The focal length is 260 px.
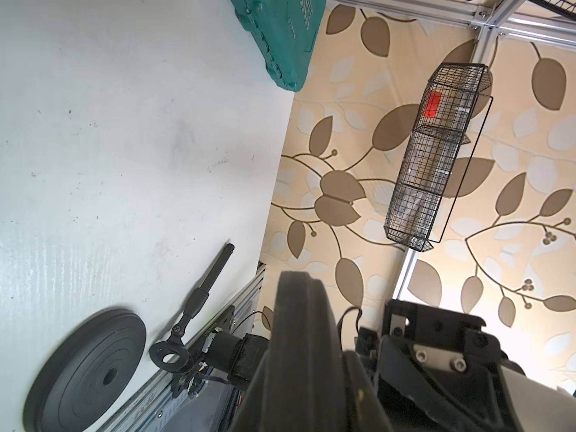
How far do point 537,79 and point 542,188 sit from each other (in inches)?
9.53

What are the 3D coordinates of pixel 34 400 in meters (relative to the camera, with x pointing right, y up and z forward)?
(-0.209, -0.144, 0.238)

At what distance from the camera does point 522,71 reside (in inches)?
22.50

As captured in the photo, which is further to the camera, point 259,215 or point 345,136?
point 345,136

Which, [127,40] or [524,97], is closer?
[127,40]

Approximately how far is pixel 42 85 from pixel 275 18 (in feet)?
0.878

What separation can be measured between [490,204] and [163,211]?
0.741 m

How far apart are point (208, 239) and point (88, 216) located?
0.213 metres

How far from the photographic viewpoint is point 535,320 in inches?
25.37

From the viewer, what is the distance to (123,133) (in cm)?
25.1

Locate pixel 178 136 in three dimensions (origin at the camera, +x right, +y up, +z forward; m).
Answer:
(-0.125, 0.087, 0.319)

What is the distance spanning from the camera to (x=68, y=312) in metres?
0.252

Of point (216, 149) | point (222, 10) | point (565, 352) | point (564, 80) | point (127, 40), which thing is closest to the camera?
point (127, 40)

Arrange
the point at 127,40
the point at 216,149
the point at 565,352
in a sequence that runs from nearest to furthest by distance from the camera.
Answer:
the point at 127,40, the point at 216,149, the point at 565,352

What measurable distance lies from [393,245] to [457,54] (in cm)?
47.9

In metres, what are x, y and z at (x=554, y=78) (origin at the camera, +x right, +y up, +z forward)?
(0.621, 0.301, 0.555)

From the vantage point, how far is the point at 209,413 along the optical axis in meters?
0.706

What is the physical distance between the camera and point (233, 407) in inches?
31.99

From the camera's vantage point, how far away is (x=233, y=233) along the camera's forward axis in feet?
1.774

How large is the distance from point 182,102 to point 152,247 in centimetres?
16.2

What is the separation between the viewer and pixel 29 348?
0.228 meters

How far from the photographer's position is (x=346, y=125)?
71.2 centimetres
